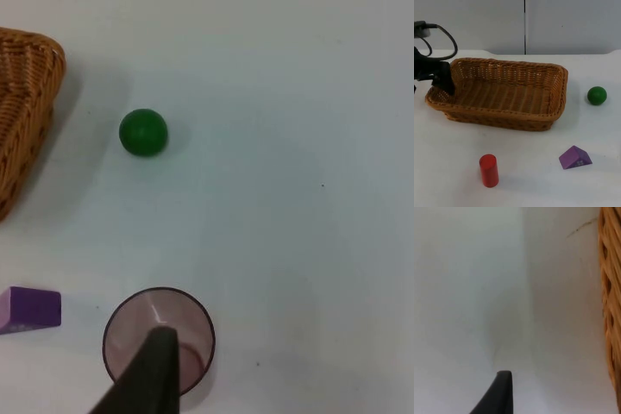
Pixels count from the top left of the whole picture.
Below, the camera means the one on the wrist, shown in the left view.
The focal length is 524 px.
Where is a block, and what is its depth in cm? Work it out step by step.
Location: (25, 309)
Edge pixels: (24, 287), (24, 330)
Size in pixels = 330 − 287 = 43 px
Physical size ≈ 3.4 cm
Depth = focal length × physical size ÷ size in pixels = 524 × 3.4 ÷ 43 = 41.4 cm
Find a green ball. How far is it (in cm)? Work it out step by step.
Location: (142, 131)
Edge pixels: (119, 133), (167, 133)
Size in pixels = 167 − 119 = 48 px
Physical size ≈ 4.4 cm
Depth = focal length × physical size ÷ size in pixels = 524 × 4.4 ÷ 48 = 48.0 cm
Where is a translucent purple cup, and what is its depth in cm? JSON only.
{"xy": [125, 320], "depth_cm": 34.0}
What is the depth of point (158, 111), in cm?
52.5
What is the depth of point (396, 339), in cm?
40.7
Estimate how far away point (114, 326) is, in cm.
33.0
